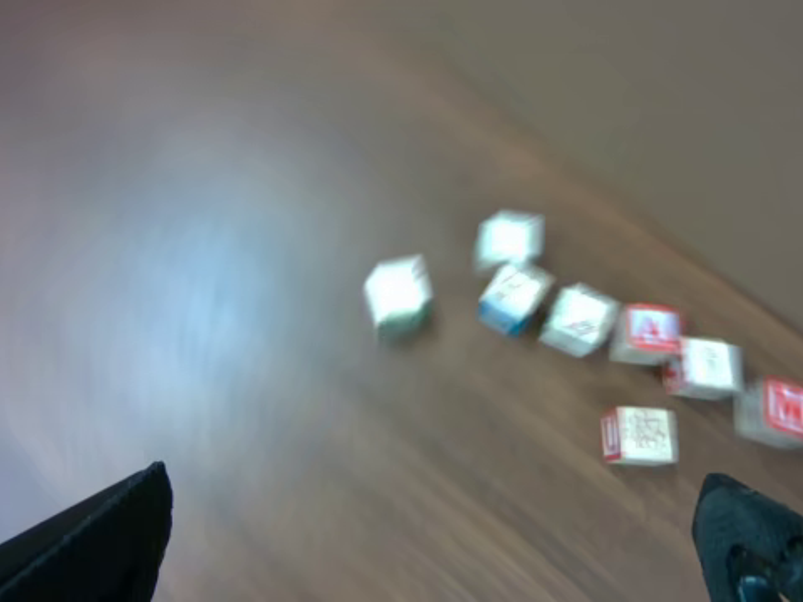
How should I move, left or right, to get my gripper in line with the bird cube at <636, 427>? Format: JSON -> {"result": "right"}
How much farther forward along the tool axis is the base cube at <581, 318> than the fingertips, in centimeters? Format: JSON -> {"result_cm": 23.0}
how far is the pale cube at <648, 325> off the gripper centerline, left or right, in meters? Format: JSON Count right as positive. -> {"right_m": 0.131}
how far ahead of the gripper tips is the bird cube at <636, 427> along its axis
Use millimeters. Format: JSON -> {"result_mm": 181}
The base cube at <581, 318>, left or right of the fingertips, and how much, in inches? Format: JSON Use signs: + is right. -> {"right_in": 3.5}
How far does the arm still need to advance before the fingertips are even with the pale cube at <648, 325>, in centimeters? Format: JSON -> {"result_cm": 22.7}
